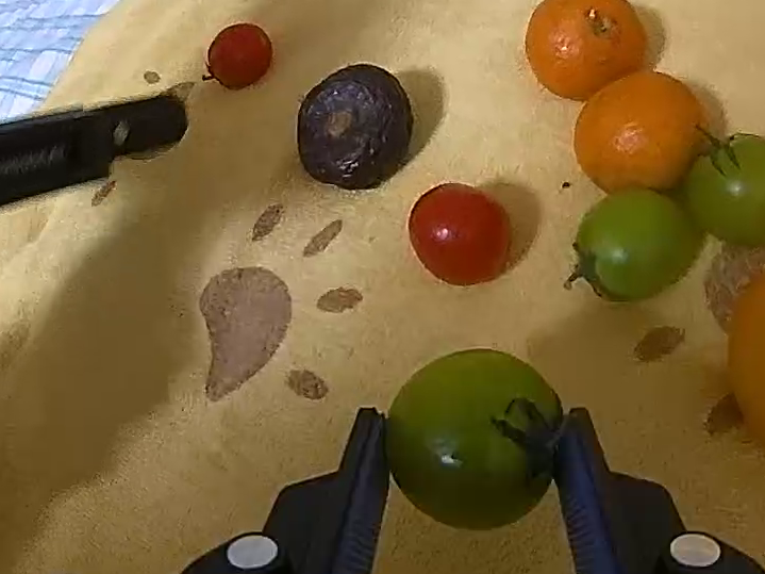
<question>How wide is the small red tomato at (x=460, y=233), so I know how far to open the claw? Give it in cm. Use a full sentence.</question>
<answer>A gripper closing on the small red tomato at (x=460, y=233) needs an opening of about 2.7 centimetres.</answer>
<question>the depth at the small red tomato at (x=460, y=233)? Give it in cm. Use a full sentence.</question>
<answer>In this image, the depth of the small red tomato at (x=460, y=233) is roughly 16.8 centimetres.</answer>
<question>Find the depth of the large green tomato at (x=743, y=195). Give it in cm. Use a full sentence.</question>
<answer>The range from the camera to the large green tomato at (x=743, y=195) is 14.9 centimetres.</answer>
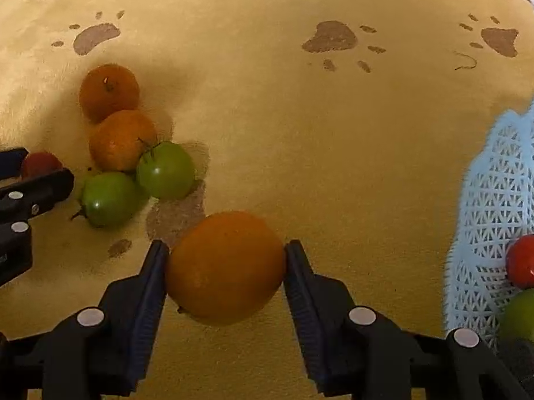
<question>How wide is the large orange at (x=225, y=269), so I know how far to open the claw? Give it in cm. Use a full sentence.</question>
<answer>A gripper closing on the large orange at (x=225, y=269) needs an opening of about 3.7 centimetres.</answer>
<question>the depth at the small red fruit at (x=42, y=162)? Give it in cm. Use a full sentence.</question>
<answer>In this image, the depth of the small red fruit at (x=42, y=162) is roughly 18.4 centimetres.</answer>
<question>Find the depth of the large orange at (x=225, y=269). Give it in cm. Use a full sentence.</question>
<answer>The range from the camera to the large orange at (x=225, y=269) is 10.1 centimetres.</answer>
